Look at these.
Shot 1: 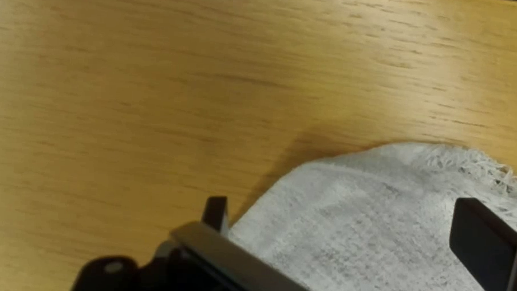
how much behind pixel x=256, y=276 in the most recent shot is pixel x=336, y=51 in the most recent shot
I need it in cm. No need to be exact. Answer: Pixel x=336, y=51 in the most recent shot is 10 cm farther back.
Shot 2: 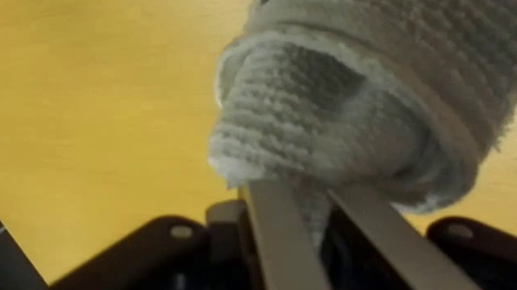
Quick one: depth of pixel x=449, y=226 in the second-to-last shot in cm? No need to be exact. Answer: Approximately 19 cm.
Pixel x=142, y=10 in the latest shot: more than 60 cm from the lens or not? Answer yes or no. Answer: no
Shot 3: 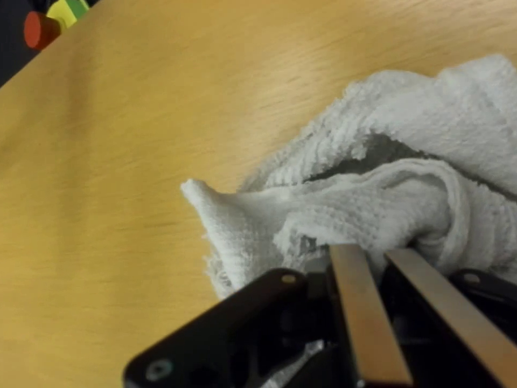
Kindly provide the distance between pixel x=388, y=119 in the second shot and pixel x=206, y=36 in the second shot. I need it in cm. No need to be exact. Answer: I'd say 29 cm.
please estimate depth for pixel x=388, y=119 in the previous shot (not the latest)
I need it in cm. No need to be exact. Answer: Approximately 14 cm.
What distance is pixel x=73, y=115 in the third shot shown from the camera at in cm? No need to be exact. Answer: Maybe 39 cm.
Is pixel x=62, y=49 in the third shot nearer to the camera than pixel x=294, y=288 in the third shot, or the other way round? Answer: Pixel x=294, y=288 in the third shot, it seems.
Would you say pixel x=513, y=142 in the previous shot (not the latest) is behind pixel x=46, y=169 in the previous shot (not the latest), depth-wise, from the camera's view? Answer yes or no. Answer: no
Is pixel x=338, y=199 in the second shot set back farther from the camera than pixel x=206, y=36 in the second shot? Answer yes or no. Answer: no
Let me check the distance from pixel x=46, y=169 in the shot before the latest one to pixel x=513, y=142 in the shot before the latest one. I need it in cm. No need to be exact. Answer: About 51 cm.
